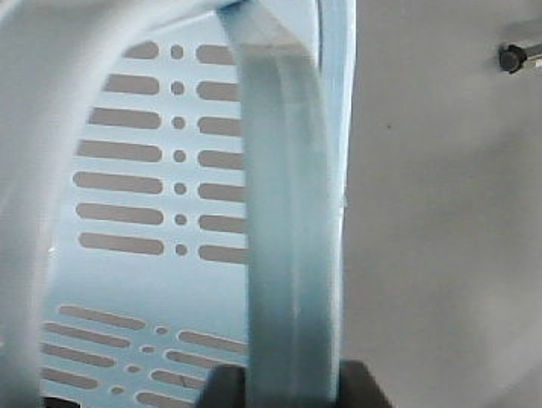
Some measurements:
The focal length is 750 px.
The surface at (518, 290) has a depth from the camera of 1.85 metres.
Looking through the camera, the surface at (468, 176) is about 1.71 metres away.
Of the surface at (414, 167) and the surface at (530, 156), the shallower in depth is the surface at (414, 167).
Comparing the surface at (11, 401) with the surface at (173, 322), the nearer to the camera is the surface at (11, 401).
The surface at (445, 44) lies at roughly 1.65 metres from the camera.
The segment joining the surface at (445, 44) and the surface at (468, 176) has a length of 0.30 metres.
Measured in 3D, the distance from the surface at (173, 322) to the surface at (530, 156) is 1.68 metres.
